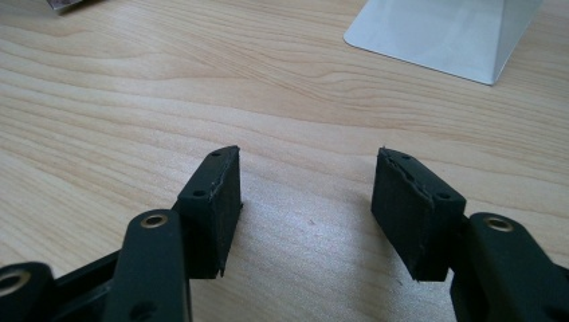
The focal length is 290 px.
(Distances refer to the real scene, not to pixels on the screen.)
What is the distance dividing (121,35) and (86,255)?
0.440 feet

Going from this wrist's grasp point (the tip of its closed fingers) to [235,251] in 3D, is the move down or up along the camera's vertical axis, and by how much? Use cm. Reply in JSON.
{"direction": "down", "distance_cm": 2.4}

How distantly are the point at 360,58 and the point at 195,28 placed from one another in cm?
10.1

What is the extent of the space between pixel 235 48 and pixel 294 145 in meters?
0.077

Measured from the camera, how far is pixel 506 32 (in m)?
0.170

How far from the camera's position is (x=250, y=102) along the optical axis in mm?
140

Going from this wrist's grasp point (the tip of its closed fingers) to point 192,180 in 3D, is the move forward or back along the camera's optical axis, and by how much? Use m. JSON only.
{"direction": "back", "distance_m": 0.037}

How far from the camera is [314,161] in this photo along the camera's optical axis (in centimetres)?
12.0

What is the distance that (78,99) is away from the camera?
14.0cm

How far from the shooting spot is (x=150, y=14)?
187 millimetres

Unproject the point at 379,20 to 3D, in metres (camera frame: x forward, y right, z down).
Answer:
(0.185, 0.061, -0.089)

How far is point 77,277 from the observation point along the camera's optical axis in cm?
6.2

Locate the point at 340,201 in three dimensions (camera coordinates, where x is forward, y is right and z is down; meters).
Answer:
(0.109, 0.021, 0.015)

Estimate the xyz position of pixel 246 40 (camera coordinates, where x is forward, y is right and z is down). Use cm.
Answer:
(17.1, -2.2, -7.0)

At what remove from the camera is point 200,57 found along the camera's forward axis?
161mm

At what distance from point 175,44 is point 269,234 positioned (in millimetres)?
127

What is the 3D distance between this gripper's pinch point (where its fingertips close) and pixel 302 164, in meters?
0.009

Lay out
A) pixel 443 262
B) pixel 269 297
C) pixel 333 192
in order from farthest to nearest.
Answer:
pixel 333 192
pixel 269 297
pixel 443 262

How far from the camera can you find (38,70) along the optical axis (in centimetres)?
15.2

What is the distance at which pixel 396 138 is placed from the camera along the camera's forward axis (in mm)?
128

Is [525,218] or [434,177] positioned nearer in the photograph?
[434,177]

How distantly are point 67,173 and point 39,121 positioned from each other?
0.122 ft

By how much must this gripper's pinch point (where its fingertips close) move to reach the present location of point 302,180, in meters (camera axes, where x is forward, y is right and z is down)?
(0.002, -0.002, 0.001)

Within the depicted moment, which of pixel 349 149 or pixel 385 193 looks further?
pixel 349 149

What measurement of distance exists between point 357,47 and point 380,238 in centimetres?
11.5

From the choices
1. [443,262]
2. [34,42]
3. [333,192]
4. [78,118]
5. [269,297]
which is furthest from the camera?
[34,42]
